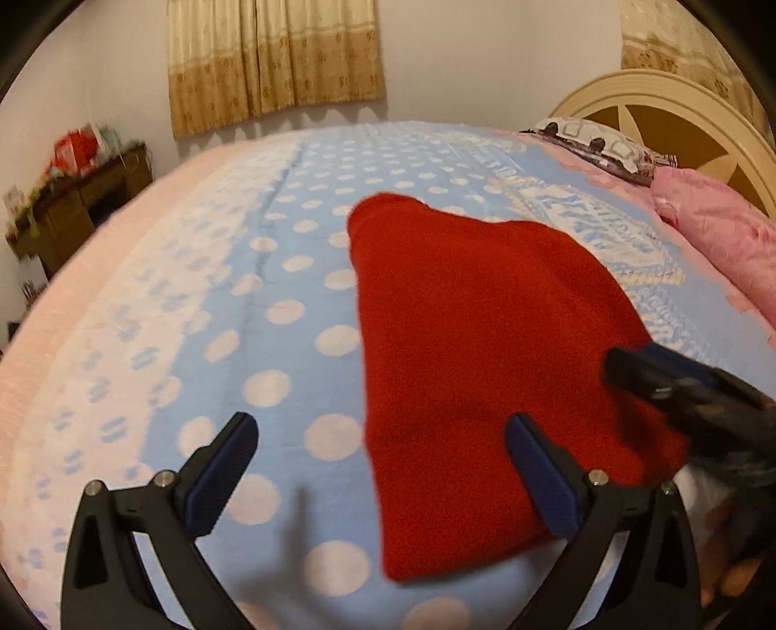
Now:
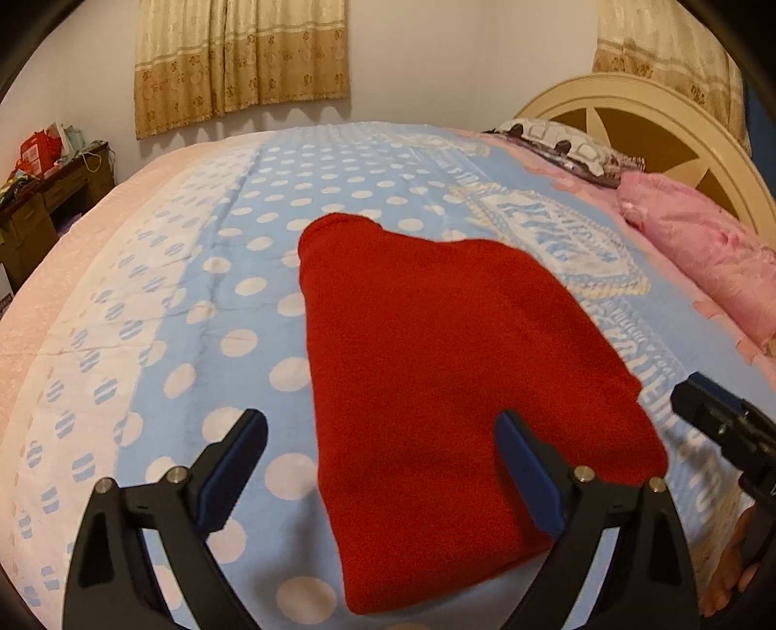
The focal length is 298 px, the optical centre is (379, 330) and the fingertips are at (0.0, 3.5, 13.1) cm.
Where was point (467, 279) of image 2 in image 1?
[512, 256]
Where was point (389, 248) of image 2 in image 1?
[437, 226]
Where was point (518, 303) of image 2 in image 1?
[561, 279]
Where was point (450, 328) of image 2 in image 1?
[497, 300]
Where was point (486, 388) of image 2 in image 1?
[531, 356]
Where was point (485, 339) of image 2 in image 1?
[531, 311]
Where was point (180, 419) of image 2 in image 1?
[220, 382]
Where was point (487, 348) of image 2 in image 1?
[533, 319]
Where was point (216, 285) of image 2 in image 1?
[262, 262]
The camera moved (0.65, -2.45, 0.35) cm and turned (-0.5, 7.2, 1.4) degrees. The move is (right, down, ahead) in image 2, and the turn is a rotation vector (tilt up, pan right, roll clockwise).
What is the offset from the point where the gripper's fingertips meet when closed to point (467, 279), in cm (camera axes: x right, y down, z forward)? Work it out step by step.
Match in image 1: (512, 256)
Lens distortion: too large to triangulate
Depth ≈ 20.3 cm
Right of the camera ≈ 6.3 cm
Down from the camera ≈ -3.6 cm
From the fingertips = (right, down, depth) − fingertips = (6.3, -3.6, 20.3) − (0.0, 3.5, 13.1) = (6.3, -7.1, 7.2) cm
Is that point where the fingertips would close? no
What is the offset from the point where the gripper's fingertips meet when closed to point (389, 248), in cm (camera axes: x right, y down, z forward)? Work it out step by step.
Match in image 1: (437, 226)
Lens distortion: too large to triangulate
Depth ≈ 22.4 cm
Right of the camera = (x − centre x) × depth / focal length = (389 − 379) × 22.4 / 298 = 0.8 cm
Down from the camera = (y − centre y) × depth / focal length = (248 − 330) × 22.4 / 298 = -6.2 cm
From the fingertips = (right, down, depth) − fingertips = (0.8, -6.2, 22.4) − (0.0, 3.5, 13.1) = (0.8, -9.7, 9.3) cm
Is that point where the fingertips would close? no
